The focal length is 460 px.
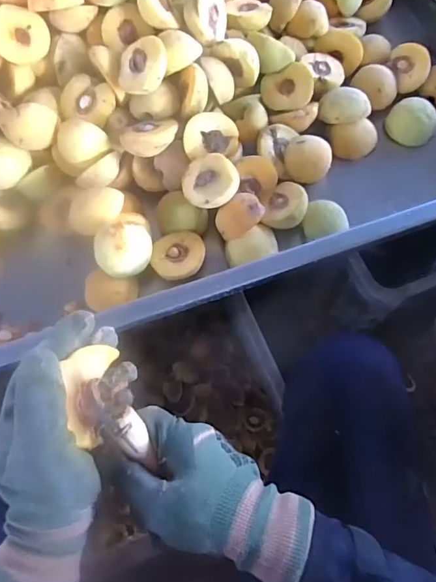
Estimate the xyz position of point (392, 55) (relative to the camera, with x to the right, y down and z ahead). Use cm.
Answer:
(22.9, -31.2, 58.9)

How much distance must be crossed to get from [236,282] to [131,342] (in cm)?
34.9

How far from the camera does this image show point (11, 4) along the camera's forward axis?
1.580ft

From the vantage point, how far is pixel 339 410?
0.412 m

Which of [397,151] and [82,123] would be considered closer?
[82,123]

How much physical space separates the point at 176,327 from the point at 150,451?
45.7cm

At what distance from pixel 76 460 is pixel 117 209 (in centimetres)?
27.2

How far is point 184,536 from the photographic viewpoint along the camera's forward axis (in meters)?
0.299

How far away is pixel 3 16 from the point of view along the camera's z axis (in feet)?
1.553

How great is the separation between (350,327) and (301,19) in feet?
1.680

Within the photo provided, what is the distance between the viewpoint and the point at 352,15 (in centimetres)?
61.9

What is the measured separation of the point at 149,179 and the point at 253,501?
0.364m

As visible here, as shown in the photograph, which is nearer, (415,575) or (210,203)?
(415,575)

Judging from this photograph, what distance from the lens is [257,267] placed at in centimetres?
45.9

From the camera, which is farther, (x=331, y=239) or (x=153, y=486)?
(x=331, y=239)

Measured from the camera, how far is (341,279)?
0.712 meters

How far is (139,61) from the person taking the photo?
46.8cm

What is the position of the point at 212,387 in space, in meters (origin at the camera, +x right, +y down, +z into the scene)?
(-0.008, 0.142, 0.698)

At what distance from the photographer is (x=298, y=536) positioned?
0.294 meters

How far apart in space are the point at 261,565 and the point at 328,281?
0.470 metres

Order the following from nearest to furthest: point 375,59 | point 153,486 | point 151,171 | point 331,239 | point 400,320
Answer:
point 153,486 < point 331,239 < point 151,171 < point 375,59 < point 400,320

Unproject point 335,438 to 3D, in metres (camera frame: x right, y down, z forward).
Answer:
(0.102, 0.126, 0.410)

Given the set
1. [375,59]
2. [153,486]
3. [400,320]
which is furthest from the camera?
[400,320]
